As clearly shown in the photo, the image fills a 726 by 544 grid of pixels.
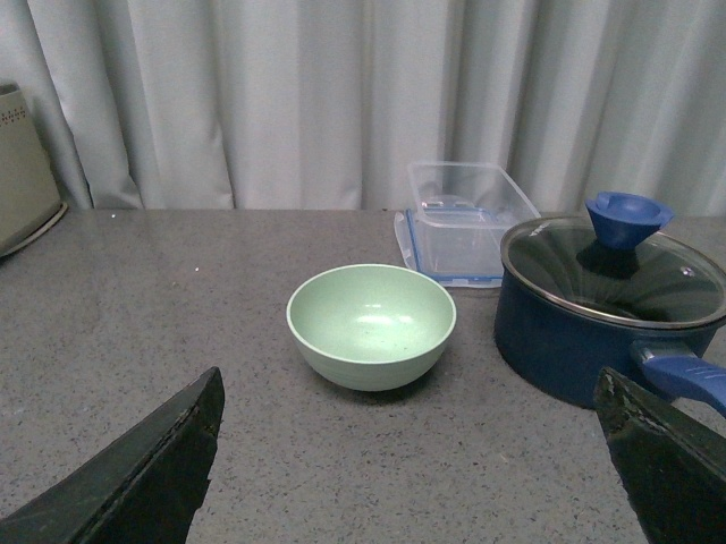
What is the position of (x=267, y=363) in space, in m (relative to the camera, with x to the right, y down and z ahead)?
(-0.085, 0.076, 0.399)

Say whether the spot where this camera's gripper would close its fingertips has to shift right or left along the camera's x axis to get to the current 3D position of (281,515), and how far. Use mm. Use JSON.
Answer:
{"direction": "left", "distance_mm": 58}

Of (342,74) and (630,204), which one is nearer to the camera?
(630,204)

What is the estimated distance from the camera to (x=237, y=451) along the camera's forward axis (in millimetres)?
318

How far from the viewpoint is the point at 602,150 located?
0.693 metres

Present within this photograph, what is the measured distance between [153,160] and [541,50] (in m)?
0.579

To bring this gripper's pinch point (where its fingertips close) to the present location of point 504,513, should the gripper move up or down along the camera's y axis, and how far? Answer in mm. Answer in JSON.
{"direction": "down", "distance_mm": 125}

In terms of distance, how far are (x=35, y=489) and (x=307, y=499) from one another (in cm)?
17.9

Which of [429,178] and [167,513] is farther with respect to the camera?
[429,178]

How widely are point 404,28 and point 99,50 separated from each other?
39.6 centimetres

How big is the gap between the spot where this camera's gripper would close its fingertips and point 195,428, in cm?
4.3

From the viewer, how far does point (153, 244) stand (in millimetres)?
603

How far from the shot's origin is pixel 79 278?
0.527m

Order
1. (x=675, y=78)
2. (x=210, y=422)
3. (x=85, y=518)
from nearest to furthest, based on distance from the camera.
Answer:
1. (x=85, y=518)
2. (x=210, y=422)
3. (x=675, y=78)

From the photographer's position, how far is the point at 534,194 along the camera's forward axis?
70.9 centimetres

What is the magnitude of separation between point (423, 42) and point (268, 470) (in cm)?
53.8

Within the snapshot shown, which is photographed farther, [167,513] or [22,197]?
[22,197]

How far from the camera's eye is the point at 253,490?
0.957ft

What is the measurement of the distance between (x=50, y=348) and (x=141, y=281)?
124 millimetres

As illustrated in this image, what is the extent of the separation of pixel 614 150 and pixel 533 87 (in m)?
0.164

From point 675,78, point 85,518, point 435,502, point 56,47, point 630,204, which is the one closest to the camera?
point 85,518

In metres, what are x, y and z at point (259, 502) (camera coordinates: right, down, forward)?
(-0.066, 0.143, 0.284)

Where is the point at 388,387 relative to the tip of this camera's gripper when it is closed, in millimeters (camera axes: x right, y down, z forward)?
(11, 59, 237)

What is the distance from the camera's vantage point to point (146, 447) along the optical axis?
7.3 centimetres

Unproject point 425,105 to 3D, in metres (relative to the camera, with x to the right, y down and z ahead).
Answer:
(0.087, -0.240, 0.628)

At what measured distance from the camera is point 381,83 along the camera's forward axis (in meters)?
0.620

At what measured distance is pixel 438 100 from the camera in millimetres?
622
